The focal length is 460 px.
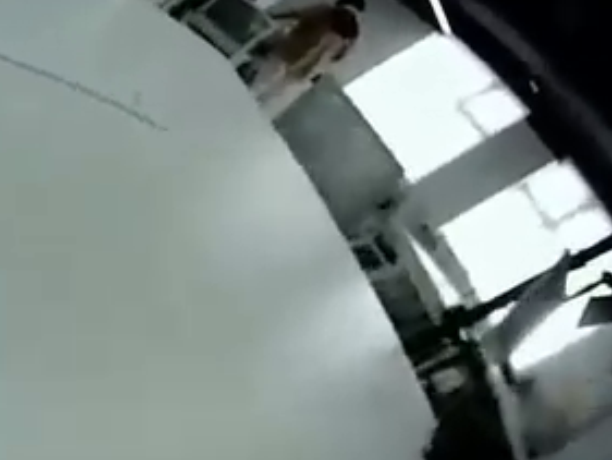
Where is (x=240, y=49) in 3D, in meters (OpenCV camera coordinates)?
(-0.366, -1.200, 2.821)

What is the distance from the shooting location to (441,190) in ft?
14.884

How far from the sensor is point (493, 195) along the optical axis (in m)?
4.318

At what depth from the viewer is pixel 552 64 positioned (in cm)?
337.6

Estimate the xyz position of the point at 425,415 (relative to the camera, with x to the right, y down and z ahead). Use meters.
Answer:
(0.181, 0.257, 0.617)

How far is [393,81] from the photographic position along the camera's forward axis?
504.7 cm

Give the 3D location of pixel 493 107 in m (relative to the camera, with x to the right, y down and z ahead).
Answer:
(1.962, -1.416, 4.530)

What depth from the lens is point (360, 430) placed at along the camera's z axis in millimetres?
388

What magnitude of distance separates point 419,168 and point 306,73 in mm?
1876

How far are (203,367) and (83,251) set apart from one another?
3.77 inches

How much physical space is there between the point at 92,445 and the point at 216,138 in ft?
1.445

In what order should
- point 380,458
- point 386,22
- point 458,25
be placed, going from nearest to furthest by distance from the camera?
point 380,458, point 458,25, point 386,22

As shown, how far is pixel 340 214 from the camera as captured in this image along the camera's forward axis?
1433 mm

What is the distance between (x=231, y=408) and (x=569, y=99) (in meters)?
4.136

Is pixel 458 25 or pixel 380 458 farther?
pixel 458 25

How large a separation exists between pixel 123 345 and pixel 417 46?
552.6cm

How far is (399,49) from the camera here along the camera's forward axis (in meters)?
5.120

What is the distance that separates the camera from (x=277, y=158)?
2.484ft

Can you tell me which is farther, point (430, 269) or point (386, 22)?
point (386, 22)

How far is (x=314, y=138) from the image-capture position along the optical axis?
1.361 metres

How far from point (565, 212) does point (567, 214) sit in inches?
1.15

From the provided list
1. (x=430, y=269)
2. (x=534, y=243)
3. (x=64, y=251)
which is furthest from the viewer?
(x=534, y=243)

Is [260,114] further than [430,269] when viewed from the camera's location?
No
